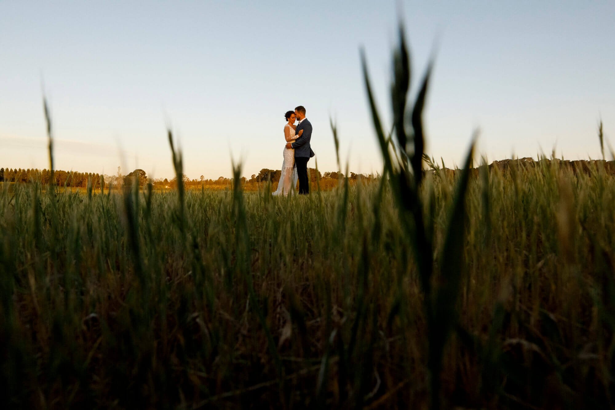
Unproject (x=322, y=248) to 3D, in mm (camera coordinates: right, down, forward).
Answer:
(46, 133, 1167)

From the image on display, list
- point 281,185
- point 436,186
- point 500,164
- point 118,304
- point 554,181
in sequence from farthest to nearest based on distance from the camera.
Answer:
point 281,185
point 500,164
point 436,186
point 554,181
point 118,304

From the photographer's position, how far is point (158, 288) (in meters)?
0.95

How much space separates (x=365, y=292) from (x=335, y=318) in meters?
0.18

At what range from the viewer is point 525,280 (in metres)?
1.08

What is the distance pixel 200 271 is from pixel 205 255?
206mm

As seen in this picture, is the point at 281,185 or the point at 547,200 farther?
the point at 281,185

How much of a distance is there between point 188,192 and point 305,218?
295cm

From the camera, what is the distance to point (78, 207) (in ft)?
6.33

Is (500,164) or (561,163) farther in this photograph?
(500,164)

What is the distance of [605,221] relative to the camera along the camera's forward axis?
3.72ft

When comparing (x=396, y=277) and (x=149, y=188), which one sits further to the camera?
(x=396, y=277)

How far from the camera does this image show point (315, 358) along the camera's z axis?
2.46ft

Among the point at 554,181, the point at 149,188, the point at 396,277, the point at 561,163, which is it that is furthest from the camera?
the point at 561,163

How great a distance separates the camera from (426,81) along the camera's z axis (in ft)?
1.00

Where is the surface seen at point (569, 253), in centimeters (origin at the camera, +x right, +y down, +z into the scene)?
(25, 5, 36)

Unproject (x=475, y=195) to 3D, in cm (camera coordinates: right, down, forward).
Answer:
(64, -4, 146)

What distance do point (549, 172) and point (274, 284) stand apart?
124 centimetres

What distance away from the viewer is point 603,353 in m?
0.56

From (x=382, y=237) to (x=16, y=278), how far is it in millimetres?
1128

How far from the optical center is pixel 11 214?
122 cm

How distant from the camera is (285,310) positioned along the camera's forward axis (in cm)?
92

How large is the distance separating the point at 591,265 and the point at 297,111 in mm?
7931
